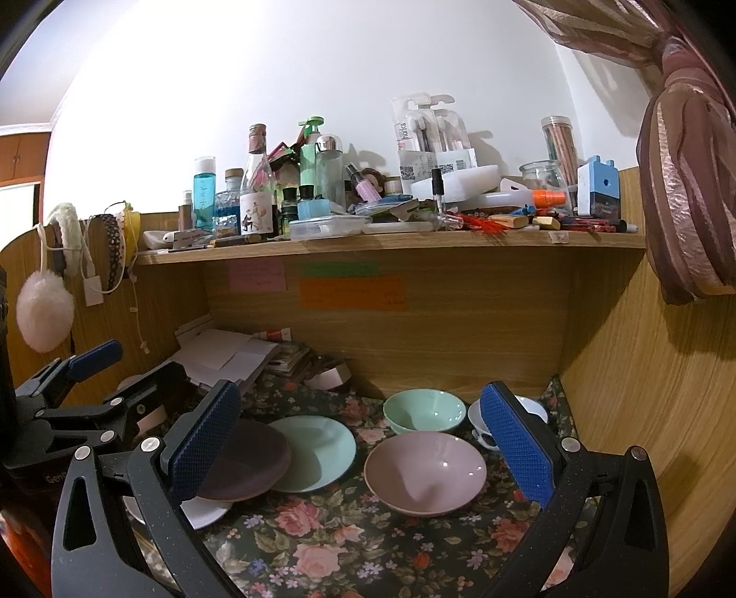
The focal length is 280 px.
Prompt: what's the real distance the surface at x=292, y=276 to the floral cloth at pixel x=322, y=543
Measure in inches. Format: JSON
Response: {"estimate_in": 18.3}

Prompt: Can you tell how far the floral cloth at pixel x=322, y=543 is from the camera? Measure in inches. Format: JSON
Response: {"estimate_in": 9.8}

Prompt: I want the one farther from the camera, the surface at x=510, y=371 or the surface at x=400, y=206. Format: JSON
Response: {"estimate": "surface at x=510, y=371"}

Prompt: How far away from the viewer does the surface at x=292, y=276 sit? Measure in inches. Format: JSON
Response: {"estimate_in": 21.7}

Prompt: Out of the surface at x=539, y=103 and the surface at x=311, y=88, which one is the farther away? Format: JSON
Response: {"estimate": "surface at x=311, y=88"}

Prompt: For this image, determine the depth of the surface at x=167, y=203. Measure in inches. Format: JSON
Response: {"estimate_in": 23.5}

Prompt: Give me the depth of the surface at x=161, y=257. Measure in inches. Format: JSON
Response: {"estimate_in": 14.2}

